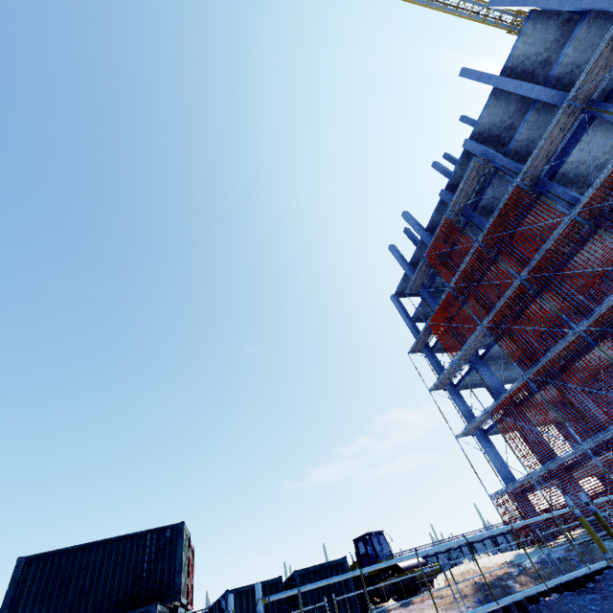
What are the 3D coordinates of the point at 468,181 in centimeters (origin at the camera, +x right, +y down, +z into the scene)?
(1160, -893, 2191)

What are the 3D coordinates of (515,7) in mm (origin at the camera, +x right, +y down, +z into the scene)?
(13432, -19211, 19672)

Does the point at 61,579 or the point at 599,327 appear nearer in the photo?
the point at 61,579

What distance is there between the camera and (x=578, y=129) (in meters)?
20.0

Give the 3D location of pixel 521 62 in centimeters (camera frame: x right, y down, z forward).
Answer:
(1452, -1647, 2070)

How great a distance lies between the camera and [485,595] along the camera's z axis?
10.6 metres

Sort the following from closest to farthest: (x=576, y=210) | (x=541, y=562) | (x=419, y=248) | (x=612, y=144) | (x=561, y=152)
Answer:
1. (x=541, y=562)
2. (x=576, y=210)
3. (x=612, y=144)
4. (x=561, y=152)
5. (x=419, y=248)

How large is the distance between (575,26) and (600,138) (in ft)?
31.5

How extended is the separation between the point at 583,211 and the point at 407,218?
1738cm

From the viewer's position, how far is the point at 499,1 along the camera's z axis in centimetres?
2067

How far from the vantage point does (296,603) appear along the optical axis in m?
13.1

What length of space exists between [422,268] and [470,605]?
21833 mm

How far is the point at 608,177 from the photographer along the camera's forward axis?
1367 centimetres

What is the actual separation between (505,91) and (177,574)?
33711 mm

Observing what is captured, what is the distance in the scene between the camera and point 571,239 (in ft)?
49.8

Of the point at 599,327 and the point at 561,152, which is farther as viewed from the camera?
the point at 561,152

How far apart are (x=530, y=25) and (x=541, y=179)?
10.2 metres

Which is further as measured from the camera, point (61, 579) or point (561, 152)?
point (561, 152)

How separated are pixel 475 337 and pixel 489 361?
3974 millimetres

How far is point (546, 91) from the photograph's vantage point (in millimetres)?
17953

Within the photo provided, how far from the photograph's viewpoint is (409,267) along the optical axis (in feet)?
103

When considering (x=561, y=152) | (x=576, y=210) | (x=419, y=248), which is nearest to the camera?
(x=576, y=210)

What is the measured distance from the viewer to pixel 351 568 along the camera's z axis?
58.1ft
